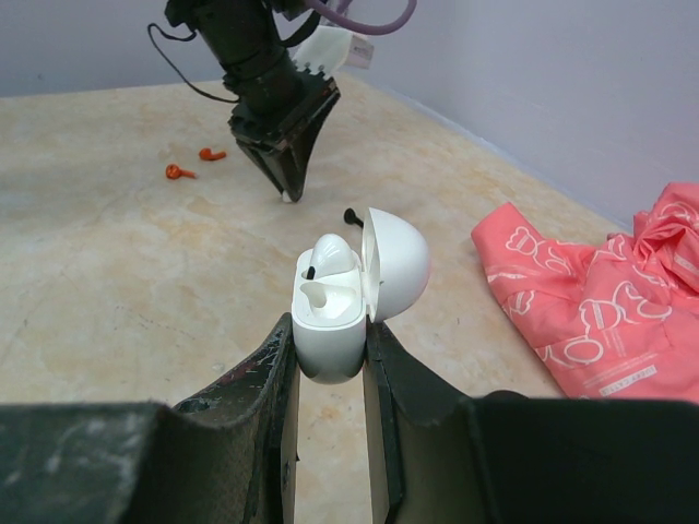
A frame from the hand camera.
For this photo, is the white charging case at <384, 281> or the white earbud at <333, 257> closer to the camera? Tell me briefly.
It looks like the white charging case is nearer.
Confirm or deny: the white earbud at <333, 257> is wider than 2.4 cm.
No.
